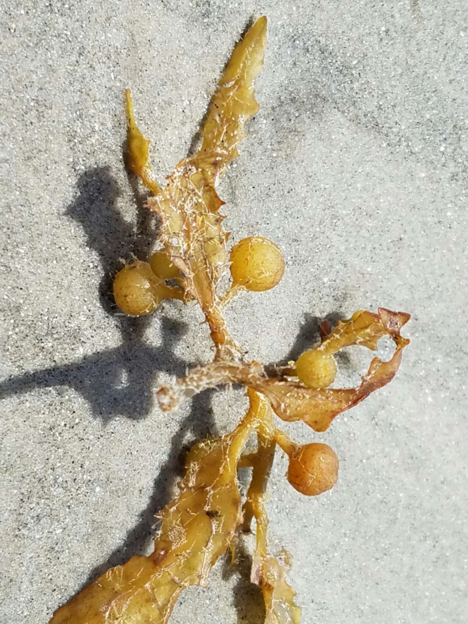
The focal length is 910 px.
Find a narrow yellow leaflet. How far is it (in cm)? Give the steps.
Position in the image: (200, 177)
Opposite edges: (215, 342), (263, 17)
Size in pixels = √((263 - 215)² + (342 - 17)²) = 329 px
True size ≈ 3.6 cm
Depth = focal length · true size / size in pixels = 910 · 3.6 / 329 = 10.0 cm
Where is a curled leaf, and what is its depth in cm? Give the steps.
Position in the image: (332, 397)
Opposite edges: (282, 419), (409, 315)
Size in pixels = √((409 - 282)² + (419 - 315)²) = 164 px
True size ≈ 1.8 cm
Depth = focal length · true size / size in pixels = 910 · 1.8 / 164 = 10.0 cm
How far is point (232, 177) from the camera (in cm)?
11.1
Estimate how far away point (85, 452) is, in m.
0.102
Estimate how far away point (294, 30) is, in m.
0.113
